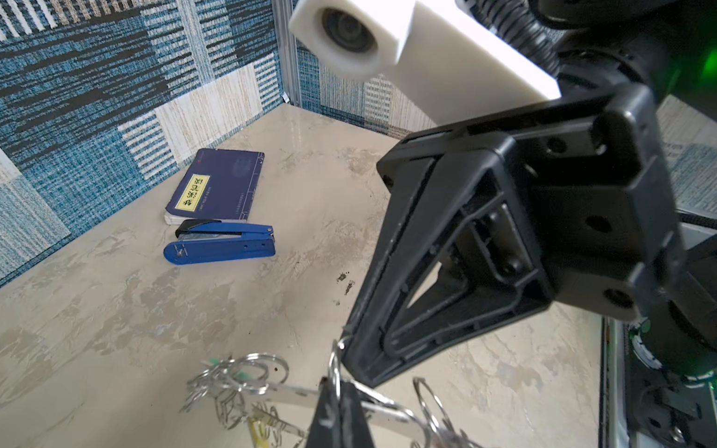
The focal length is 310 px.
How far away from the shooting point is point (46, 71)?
15.59 inches

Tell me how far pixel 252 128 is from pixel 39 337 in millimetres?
506

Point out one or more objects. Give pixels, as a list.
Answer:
- thin split ring (333, 363)

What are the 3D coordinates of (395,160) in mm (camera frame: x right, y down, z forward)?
(17, -29, 151)

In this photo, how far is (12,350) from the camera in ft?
1.141

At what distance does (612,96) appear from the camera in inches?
3.54

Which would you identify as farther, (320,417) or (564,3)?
(564,3)

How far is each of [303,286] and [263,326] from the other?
2.83 inches

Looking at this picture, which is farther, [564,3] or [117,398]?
[117,398]

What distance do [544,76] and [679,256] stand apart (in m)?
0.067

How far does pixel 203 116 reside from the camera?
24.98 inches

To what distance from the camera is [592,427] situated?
0.336 meters

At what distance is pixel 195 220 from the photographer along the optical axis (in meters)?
0.465

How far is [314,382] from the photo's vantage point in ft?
1.136

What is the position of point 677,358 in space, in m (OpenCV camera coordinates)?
(0.323, 0.128, 0.346)

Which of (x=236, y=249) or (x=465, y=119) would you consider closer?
(x=465, y=119)

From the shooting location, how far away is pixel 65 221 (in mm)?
473

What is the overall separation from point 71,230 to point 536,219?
2.144 feet
